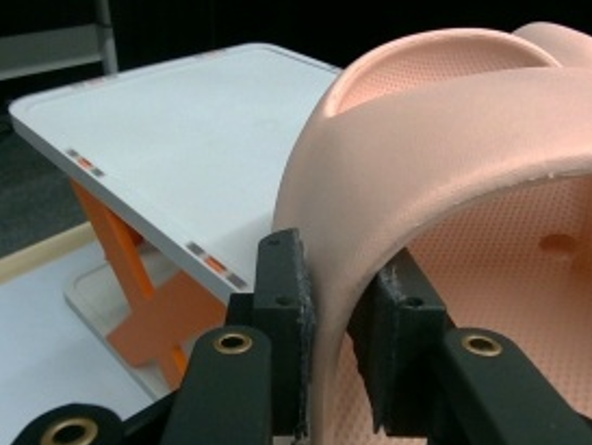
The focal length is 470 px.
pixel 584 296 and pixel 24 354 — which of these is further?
pixel 24 354

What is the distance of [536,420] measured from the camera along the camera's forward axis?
0.05 metres

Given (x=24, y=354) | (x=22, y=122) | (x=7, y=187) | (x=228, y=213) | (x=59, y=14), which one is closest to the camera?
(x=228, y=213)

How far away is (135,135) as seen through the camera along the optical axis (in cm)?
28.2

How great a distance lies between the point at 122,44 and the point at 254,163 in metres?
2.31

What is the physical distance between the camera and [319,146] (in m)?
0.12

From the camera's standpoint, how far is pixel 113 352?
0.35 metres

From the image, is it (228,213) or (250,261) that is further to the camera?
(228,213)

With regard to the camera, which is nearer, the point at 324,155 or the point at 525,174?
the point at 525,174

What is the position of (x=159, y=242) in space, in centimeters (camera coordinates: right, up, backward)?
(-6.3, -0.9, -21.6)

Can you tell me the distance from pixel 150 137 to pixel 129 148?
1.8cm

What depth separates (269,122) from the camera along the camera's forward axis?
0.32 metres

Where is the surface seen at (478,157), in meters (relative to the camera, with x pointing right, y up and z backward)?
(0.031, 0.011, -0.082)

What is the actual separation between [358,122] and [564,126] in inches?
1.74

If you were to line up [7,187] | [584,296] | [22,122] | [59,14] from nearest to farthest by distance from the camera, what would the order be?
1. [584,296]
2. [22,122]
3. [7,187]
4. [59,14]

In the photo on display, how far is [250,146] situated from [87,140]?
0.310ft

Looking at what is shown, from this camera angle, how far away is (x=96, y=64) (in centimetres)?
232.2

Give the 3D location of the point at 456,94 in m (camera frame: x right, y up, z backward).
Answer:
(0.034, 0.027, -0.100)

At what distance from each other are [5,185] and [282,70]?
1628 mm

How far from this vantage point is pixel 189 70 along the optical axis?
377 mm

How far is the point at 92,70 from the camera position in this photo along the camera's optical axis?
2.32 metres

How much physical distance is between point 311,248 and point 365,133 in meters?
0.03

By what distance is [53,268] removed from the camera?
1.388 ft
